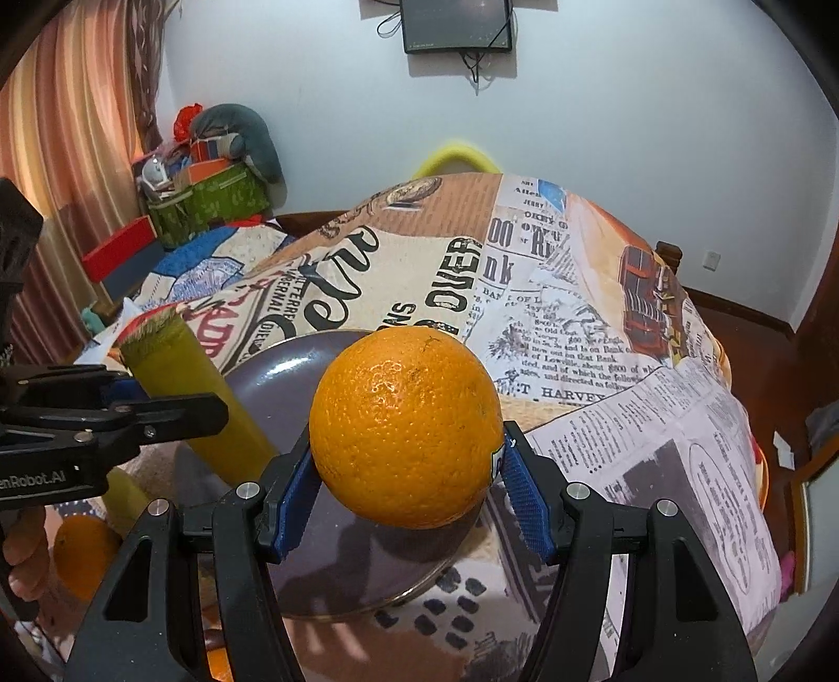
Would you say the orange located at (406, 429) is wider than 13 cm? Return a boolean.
false

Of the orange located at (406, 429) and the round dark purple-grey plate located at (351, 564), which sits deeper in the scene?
round dark purple-grey plate

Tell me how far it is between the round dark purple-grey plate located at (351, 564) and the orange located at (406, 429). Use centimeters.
10.1

